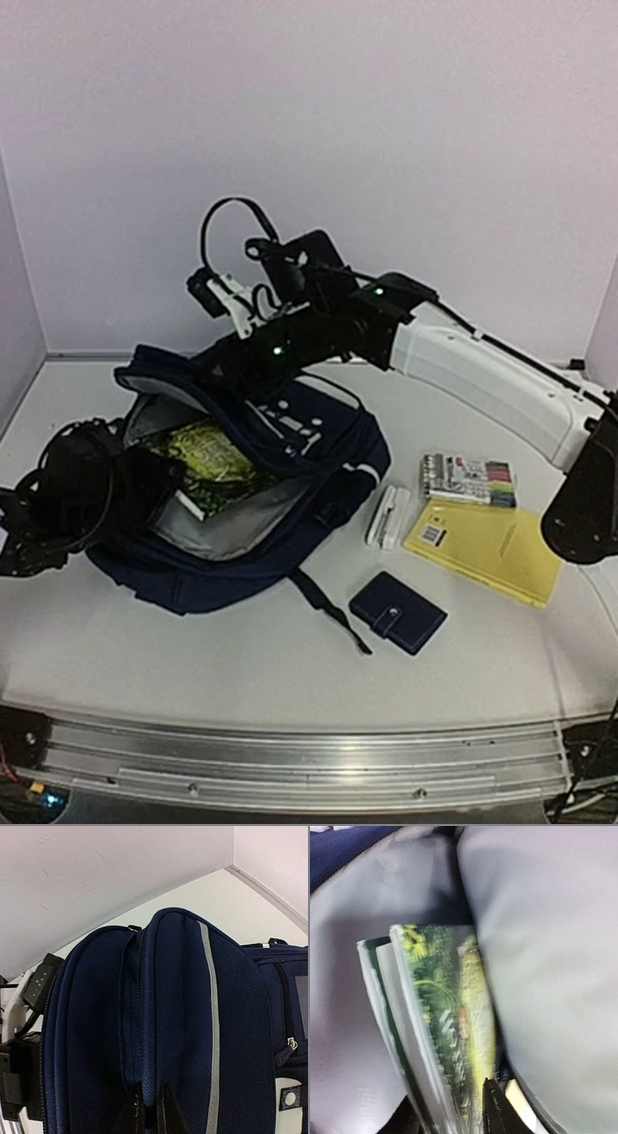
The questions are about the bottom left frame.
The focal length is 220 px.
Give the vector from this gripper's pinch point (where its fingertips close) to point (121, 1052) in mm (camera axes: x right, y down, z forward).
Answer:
(-18, -17, 7)

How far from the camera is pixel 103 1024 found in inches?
3.99

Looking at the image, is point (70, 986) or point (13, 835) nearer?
point (70, 986)

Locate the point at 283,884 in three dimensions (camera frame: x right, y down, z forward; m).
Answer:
(0.315, -0.233, 0.439)

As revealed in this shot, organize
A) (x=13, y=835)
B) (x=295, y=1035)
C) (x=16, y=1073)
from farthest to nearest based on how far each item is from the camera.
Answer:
(x=13, y=835), (x=295, y=1035), (x=16, y=1073)

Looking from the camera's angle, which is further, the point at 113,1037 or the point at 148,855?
the point at 148,855

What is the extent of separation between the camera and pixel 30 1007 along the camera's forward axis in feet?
0.55

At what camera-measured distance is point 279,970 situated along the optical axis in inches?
9.81

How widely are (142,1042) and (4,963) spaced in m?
0.56

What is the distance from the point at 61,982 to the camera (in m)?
0.10

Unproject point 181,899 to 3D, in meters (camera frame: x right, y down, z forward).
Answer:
(0.066, -0.197, 0.514)

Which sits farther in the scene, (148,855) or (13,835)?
(148,855)

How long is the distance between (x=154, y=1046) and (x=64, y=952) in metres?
0.49

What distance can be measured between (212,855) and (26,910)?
49.4 centimetres

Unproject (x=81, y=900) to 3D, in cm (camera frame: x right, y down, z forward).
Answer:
(-16.8, -18.5, 47.3)

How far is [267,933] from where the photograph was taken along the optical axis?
1.372 feet

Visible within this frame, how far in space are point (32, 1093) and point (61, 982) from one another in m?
0.12

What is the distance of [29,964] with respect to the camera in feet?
1.74

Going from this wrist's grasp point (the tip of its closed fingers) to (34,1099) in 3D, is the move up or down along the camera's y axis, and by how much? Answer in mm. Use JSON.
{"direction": "down", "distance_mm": 46}

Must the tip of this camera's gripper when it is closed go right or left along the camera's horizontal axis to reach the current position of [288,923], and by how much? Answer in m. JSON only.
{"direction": "right", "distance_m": 0.298}

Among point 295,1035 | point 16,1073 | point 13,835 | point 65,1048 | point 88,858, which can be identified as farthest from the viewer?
point 88,858

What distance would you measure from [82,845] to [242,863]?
1.425 ft

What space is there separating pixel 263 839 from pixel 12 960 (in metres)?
0.69

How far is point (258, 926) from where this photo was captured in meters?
0.43

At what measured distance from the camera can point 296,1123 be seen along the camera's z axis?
0.18 metres

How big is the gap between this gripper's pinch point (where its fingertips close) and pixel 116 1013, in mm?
43

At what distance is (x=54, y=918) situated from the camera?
475mm
